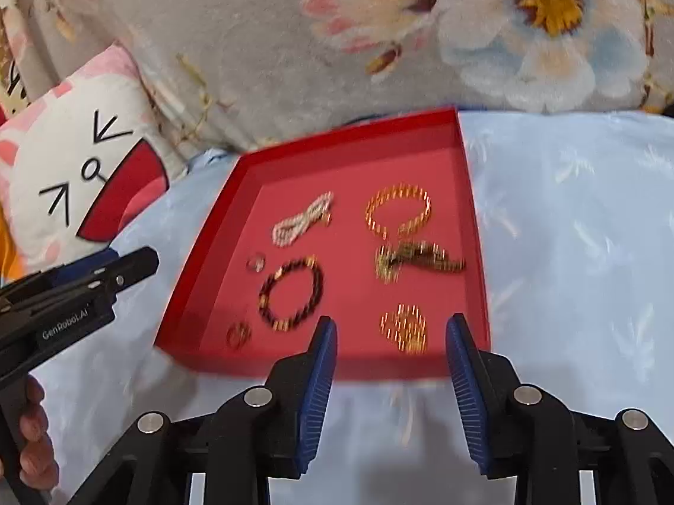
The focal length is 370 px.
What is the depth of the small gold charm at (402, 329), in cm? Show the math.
Physical size ≈ 3.1 cm
Opposite edges: (381, 329), (425, 329)
Size in the image = 425 - 381 = 44 px
Depth = focal length · physical size / size in the image = 370 · 3.1 / 44 = 26.1 cm
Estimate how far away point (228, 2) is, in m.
0.35
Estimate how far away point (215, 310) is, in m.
0.30
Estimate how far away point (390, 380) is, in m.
0.22
